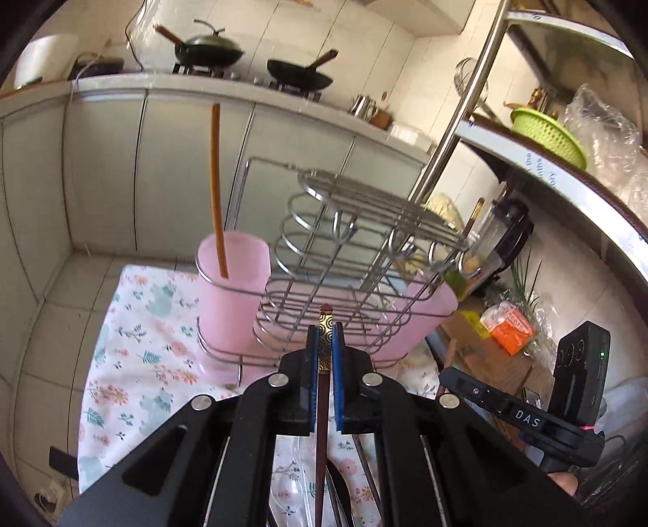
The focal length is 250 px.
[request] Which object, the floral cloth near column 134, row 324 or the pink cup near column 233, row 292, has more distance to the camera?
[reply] My answer is the floral cloth.
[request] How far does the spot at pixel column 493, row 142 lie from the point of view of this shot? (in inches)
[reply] About 14.0in.
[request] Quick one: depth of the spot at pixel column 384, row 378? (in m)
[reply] 0.080m from the camera.
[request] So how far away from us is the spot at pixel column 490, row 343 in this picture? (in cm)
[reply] The camera is 46.0cm from the spot at pixel column 490, row 343.
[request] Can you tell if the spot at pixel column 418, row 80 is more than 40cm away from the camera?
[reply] yes
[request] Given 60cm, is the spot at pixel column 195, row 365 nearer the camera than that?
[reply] yes
